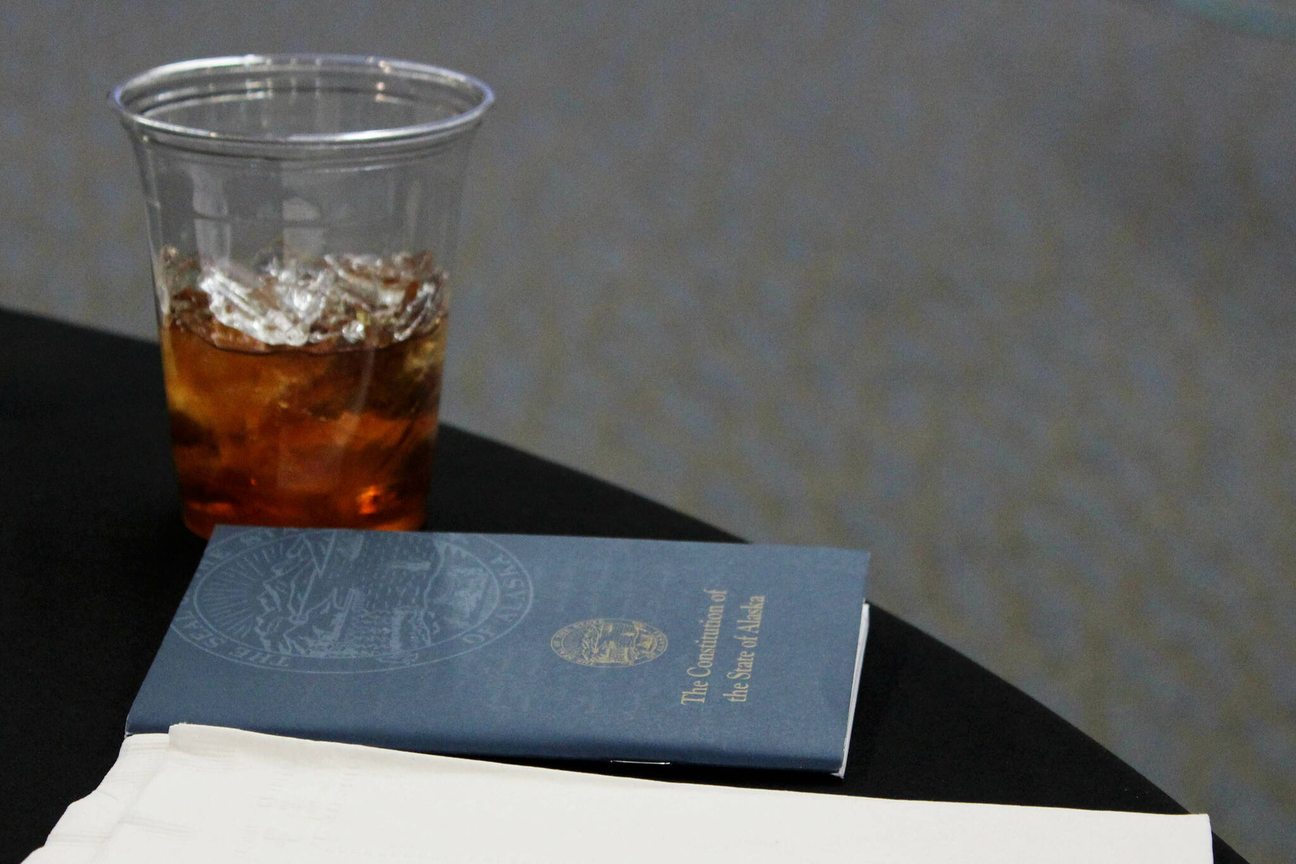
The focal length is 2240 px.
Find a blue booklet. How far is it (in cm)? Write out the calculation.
Position in the image: (520, 645)
Edges: (168, 635), (862, 656)
Apparent size = √((862 − 168)² + (656 − 635)²) = 694 px
Actual size ≈ 16.2 cm
Depth = focal length × actual size / apparent size = 2240 × 16.2 / 694 = 52.3 cm
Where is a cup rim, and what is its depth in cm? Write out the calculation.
Position in the image: (297, 142)
Edges: (111, 105), (494, 100)
Apparent size = √((494 − 111)² + (105 − 100)²) = 383 px
Actual size ≈ 9.5 cm
Depth = focal length × actual size / apparent size = 2240 × 9.5 / 383 = 55.6 cm
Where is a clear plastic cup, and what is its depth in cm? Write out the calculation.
Position in the image: (304, 276)
Edges: (300, 54), (304, 525)
Apparent size = √((304 − 300)² + (525 − 54)²) = 471 px
Actual size ≈ 11.8 cm
Depth = focal length × actual size / apparent size = 2240 × 11.8 / 471 = 56.1 cm
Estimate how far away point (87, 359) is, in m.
0.683
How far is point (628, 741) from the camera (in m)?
0.491
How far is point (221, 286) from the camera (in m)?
0.560
